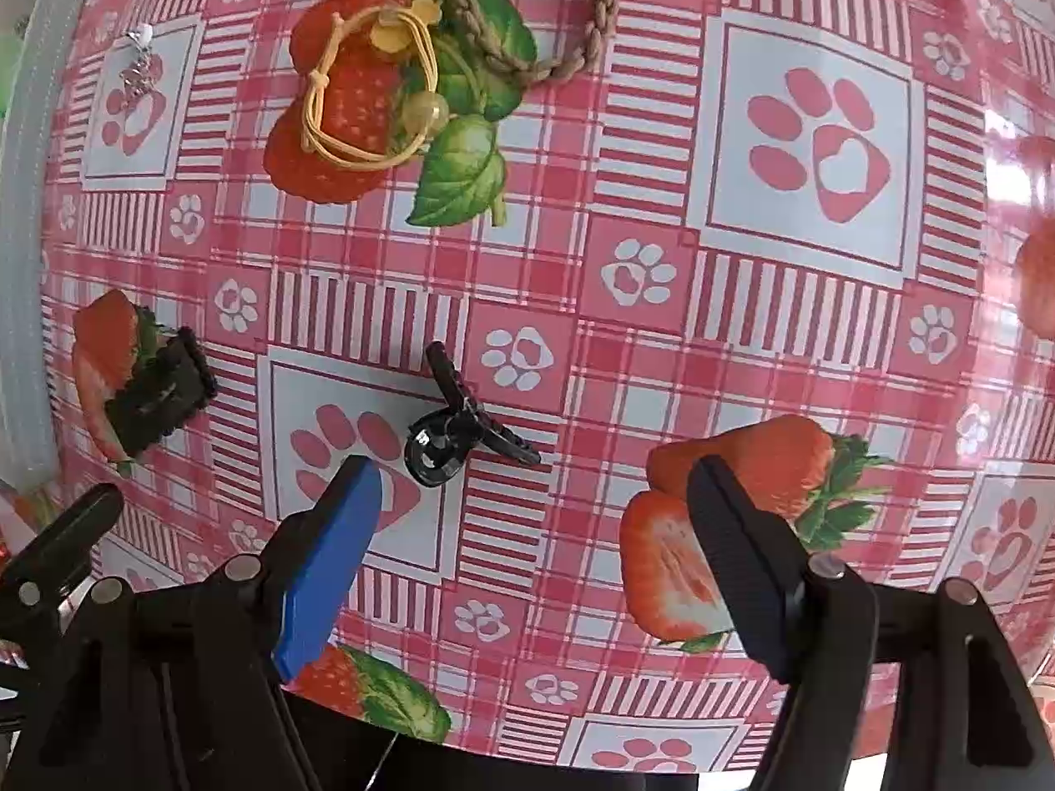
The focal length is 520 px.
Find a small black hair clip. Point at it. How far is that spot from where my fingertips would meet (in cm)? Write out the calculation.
Where the fingertips would meet: pixel (537, 475), depth ≈ 12.9 cm
Small black hair clip: pixel (446, 435), depth ≈ 13.4 cm
Ahead = object depth - fingertip depth = 13.4 - 12.9 = 0.5 cm
Right of the fingertips ≈ -2.4 cm
Down from the fingertips ≈ -0.9 cm
Distance = √(ahead² + right² + down²) = √(0.5² + (-2.4)² + (-0.9)²) = 2.6 cm
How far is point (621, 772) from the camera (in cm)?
16.3
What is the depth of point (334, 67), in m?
0.138
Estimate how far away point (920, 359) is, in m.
0.127
